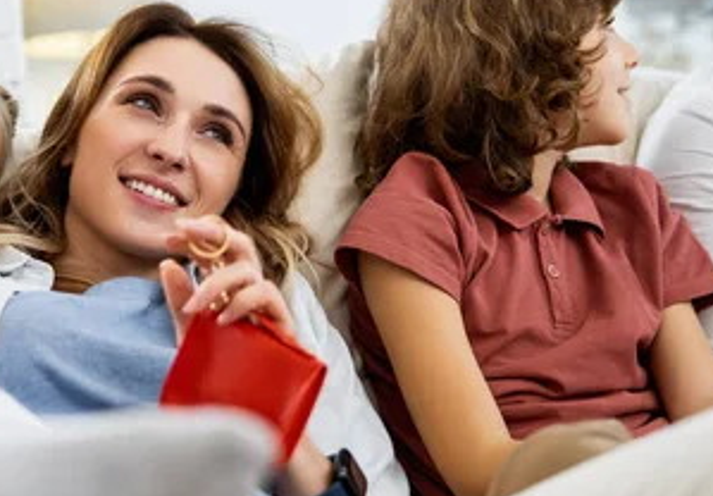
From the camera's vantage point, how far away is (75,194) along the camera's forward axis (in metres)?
1.73

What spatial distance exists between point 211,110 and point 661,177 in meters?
0.59

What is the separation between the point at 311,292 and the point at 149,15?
402mm

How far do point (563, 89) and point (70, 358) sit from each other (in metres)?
0.62

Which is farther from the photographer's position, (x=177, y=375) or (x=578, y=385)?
(x=578, y=385)

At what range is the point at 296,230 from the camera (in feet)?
5.76

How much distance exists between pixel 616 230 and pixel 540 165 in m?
0.12

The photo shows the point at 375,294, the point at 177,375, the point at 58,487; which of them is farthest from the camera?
the point at 375,294

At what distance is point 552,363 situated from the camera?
5.45ft

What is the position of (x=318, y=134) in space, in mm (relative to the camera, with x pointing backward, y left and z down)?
(-1810, 44, -132)

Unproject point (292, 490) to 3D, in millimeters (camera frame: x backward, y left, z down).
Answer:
(-1399, 58, 216)

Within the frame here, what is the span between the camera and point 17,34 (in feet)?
10.9

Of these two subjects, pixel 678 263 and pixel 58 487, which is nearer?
pixel 58 487

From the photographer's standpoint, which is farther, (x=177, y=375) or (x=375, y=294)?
(x=375, y=294)

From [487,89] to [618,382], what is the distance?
1.14 ft

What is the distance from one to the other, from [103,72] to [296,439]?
26.6 inches

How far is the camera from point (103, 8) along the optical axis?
149 inches

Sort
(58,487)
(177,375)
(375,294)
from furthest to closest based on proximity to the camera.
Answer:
(375,294), (177,375), (58,487)

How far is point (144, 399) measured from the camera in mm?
1493

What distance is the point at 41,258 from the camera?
5.65 feet

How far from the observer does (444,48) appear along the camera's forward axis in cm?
178

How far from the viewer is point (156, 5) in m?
1.85

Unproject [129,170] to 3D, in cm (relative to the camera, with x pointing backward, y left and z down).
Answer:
(-170, 25, -8)
